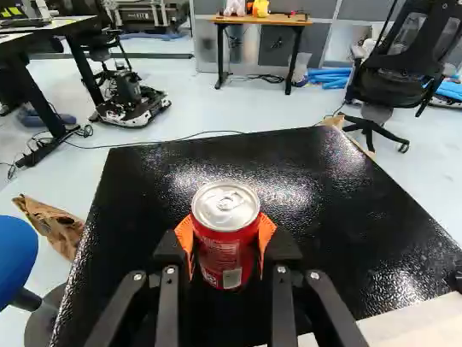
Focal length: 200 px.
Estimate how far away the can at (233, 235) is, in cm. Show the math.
Actual size ≈ 4.8 cm
Edge pixels: (195, 235), (255, 235)
Size in pixels = 255 − 195 = 60 px
Depth = focal length × actual size ÷ size in pixels = 200 × 4.8 ÷ 60 = 16.0 cm
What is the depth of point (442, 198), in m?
1.366
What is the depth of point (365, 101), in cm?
158.1
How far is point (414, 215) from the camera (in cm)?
27.7
